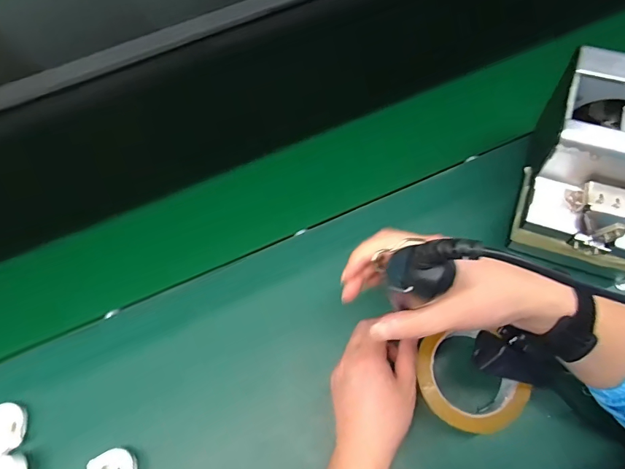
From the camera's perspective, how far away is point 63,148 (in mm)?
950

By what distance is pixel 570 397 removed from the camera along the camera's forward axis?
1.170 feet

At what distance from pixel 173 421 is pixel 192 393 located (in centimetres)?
3.1

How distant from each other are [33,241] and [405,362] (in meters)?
0.990

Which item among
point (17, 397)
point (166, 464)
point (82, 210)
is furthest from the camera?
point (82, 210)

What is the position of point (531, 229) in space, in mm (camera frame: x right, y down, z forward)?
(224, -5, 393)

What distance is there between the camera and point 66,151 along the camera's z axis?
956mm

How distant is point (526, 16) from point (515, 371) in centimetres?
128.5

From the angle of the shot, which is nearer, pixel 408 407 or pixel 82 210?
pixel 408 407

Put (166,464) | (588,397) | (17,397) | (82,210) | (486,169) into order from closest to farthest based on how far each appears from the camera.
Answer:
(588,397) < (166,464) < (17,397) < (486,169) < (82,210)

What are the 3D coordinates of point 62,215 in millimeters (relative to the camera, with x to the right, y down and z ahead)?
(-589, -49, 1034)

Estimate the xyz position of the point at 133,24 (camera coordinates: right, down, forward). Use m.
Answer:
(-1.002, -1.197, 2.364)

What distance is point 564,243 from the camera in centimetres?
39.1

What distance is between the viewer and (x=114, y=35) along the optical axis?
230.8cm

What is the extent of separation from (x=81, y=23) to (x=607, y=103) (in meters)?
2.464

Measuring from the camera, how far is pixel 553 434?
0.380 m

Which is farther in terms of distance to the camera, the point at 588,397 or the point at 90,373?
the point at 90,373

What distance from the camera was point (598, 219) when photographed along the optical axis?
363 millimetres

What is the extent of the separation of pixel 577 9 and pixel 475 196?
0.902 m

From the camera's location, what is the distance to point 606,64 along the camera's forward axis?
1.184ft

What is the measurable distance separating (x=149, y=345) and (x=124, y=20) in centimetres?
236.3

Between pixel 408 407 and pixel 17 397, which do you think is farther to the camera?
pixel 17 397

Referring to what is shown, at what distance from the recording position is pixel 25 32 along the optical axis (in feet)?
7.377
